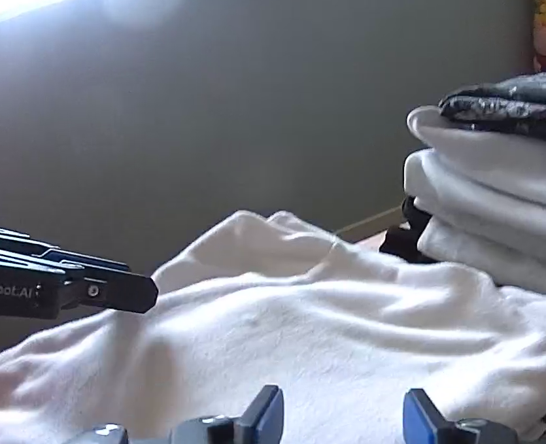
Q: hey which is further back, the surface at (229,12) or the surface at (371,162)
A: the surface at (371,162)
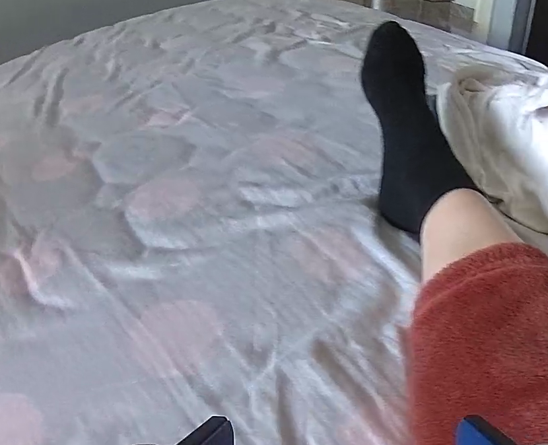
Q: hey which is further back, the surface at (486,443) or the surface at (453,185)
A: the surface at (453,185)
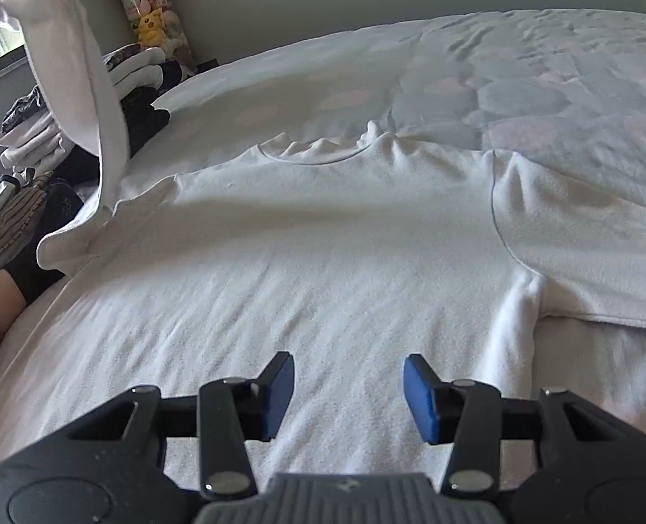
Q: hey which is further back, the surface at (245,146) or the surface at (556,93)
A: the surface at (245,146)
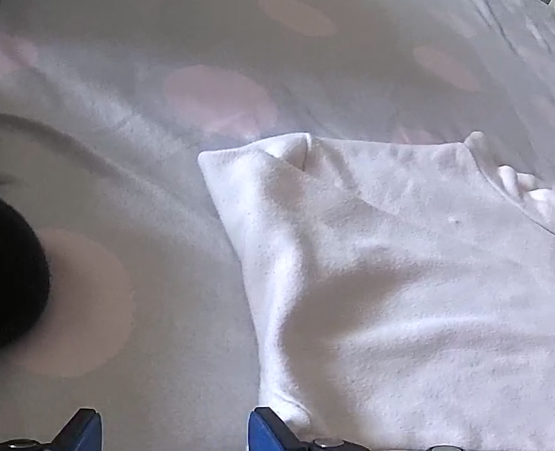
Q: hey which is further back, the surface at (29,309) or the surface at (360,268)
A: the surface at (360,268)
